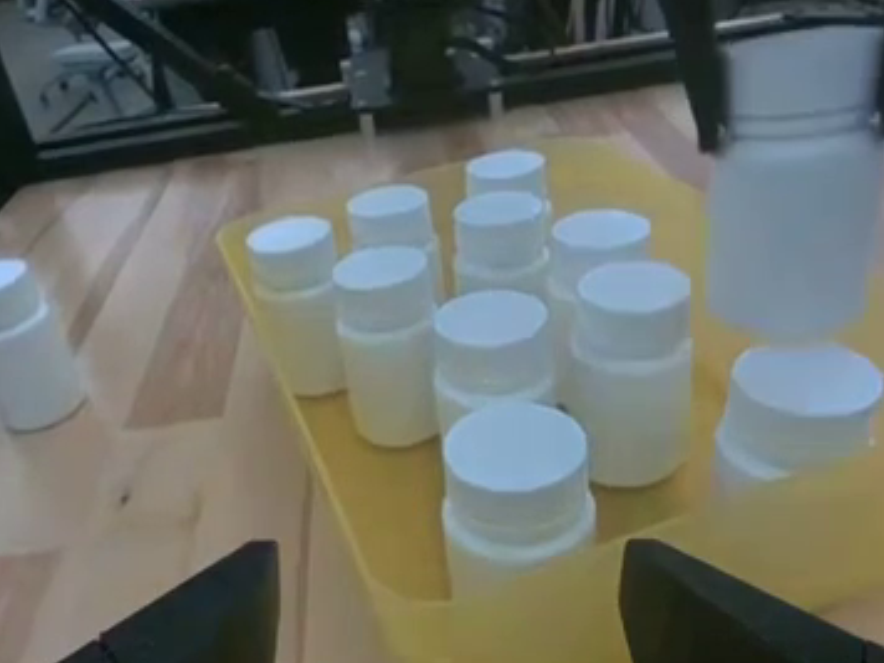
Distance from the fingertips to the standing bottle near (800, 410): 0.13 m.
